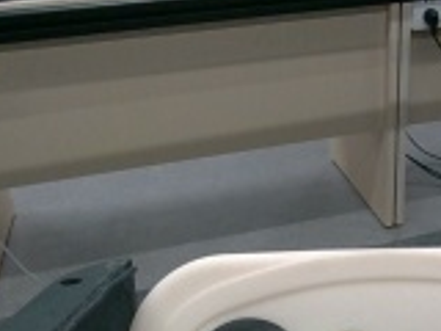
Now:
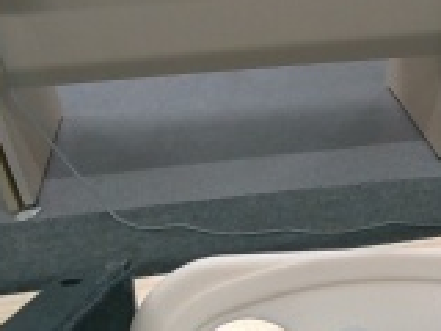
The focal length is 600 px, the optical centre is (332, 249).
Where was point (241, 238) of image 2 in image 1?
hidden
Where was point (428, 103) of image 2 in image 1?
[369, 174]
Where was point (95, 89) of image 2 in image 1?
[46, 184]
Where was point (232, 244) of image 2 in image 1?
hidden
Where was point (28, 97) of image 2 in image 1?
out of view
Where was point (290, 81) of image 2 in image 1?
[238, 162]
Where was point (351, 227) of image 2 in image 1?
hidden
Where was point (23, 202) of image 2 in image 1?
out of view
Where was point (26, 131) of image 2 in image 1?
out of view
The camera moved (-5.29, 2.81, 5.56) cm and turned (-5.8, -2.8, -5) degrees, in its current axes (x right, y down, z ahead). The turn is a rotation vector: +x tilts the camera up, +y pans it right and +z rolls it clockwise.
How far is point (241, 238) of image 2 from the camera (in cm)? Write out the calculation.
Same point in image 1: hidden, so can't triangulate
Depth ≈ 150.1 cm
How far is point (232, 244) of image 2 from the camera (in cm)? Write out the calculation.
Same point in image 1: hidden, so can't triangulate
Depth ≈ 148.2 cm
